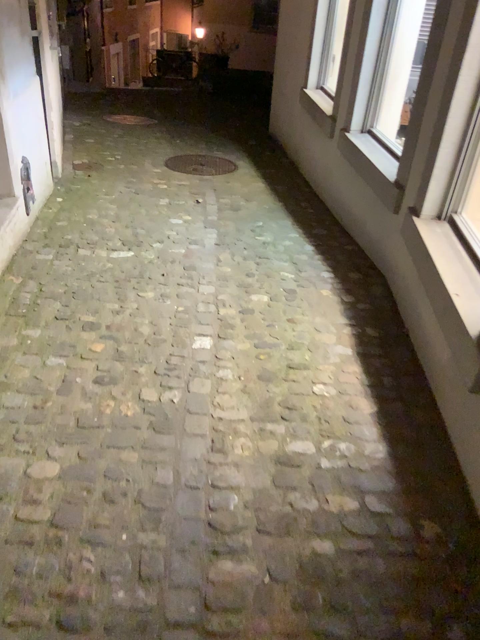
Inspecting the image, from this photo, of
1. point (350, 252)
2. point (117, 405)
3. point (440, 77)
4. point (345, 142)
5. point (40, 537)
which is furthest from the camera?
point (345, 142)

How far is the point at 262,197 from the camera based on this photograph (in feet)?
14.0

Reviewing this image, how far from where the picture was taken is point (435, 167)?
7.51ft

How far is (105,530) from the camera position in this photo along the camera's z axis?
143cm

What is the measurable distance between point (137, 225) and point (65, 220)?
1.56ft

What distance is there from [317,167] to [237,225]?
3.82ft

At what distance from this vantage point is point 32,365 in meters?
2.06

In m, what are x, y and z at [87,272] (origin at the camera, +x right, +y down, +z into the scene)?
(-0.81, -0.22, 2.83)

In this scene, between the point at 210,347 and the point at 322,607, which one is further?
the point at 210,347

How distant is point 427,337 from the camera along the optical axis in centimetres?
212

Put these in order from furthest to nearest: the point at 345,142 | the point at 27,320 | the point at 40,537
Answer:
the point at 345,142 > the point at 27,320 > the point at 40,537

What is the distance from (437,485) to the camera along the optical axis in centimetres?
162

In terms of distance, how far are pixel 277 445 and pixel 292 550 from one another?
1.31 ft

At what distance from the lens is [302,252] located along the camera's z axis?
327 centimetres

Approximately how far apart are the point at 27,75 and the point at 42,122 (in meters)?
0.51

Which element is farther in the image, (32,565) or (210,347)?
(210,347)

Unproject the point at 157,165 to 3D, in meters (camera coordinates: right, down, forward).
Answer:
(-0.76, -1.37, 4.91)

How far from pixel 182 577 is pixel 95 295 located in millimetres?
1597

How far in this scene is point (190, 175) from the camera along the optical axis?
469 centimetres

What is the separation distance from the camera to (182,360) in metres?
2.17

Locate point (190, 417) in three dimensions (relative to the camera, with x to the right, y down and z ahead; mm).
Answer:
(-173, 368, 1864)

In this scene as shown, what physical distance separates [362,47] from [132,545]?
324 centimetres

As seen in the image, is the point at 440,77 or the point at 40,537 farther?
the point at 440,77
